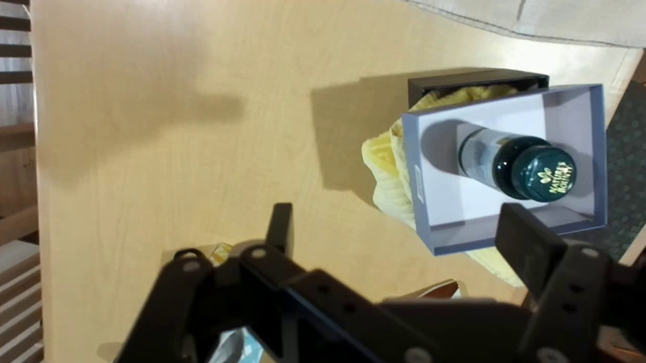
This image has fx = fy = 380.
Find the distance between the surface at (x=520, y=98) and the camera. [millimeters]

355

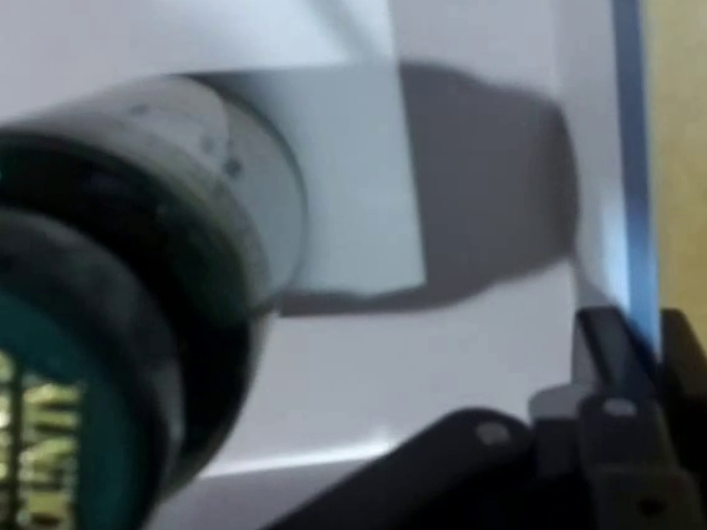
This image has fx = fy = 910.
Find the distance between the surface at (x=198, y=190) and the camera. [millimeters]

114

